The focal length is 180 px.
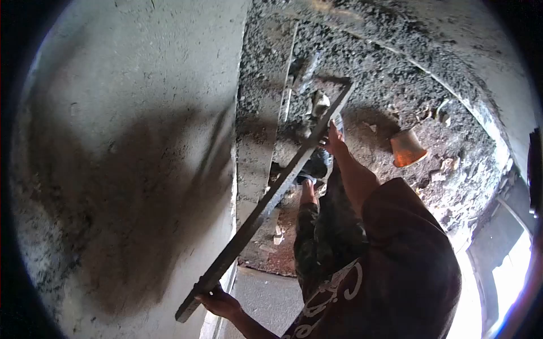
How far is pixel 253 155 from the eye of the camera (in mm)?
1110

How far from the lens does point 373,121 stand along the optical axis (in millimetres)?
911

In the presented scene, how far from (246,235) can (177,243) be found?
24.5 cm

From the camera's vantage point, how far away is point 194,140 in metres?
0.469

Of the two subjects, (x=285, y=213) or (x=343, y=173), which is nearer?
(x=343, y=173)

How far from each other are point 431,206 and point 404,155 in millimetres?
999

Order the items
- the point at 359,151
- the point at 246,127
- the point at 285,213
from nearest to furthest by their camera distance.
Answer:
the point at 246,127
the point at 359,151
the point at 285,213

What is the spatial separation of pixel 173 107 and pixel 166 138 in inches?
2.86

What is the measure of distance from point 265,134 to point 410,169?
42.93 inches

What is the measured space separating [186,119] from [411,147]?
1.052 m

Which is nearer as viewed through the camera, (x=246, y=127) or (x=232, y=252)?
(x=232, y=252)

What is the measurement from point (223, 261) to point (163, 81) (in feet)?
1.435

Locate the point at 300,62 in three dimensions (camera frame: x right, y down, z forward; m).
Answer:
(0.122, -0.558, 0.751)

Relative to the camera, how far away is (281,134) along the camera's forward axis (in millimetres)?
1062

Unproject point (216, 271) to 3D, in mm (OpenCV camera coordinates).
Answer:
(-154, 257, 380)

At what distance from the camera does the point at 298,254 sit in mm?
628

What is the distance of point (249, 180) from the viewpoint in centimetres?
127.6

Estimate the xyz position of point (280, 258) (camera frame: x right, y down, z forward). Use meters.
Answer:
(0.059, 1.032, 1.915)

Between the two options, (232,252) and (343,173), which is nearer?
(232,252)

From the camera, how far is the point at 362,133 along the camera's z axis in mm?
986

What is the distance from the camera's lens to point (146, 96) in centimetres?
22.3

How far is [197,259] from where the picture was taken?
0.638m

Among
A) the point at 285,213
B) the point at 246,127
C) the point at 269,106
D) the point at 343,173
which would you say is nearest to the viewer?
the point at 343,173
